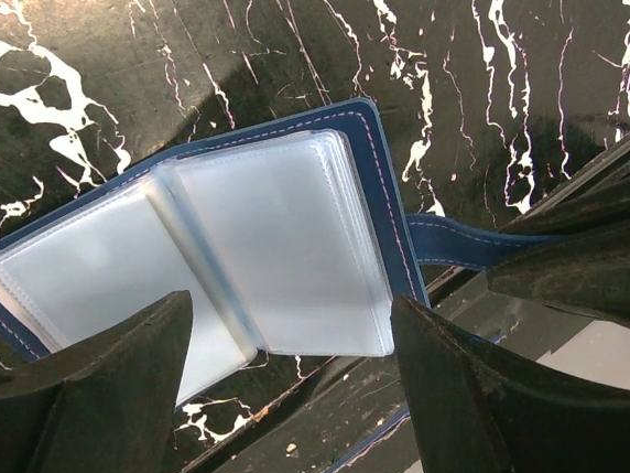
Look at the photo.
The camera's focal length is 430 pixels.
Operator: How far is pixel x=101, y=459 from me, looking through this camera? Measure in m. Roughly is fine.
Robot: 0.08 metres.
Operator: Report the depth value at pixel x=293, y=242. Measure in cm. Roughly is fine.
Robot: 15 centimetres.
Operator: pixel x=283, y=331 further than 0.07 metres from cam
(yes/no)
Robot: Yes.
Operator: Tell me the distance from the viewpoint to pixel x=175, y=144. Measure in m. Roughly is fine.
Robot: 0.16 metres.
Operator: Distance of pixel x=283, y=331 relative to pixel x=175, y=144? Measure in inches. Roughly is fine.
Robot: 3 inches.
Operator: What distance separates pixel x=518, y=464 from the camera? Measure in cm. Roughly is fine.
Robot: 7 centimetres.
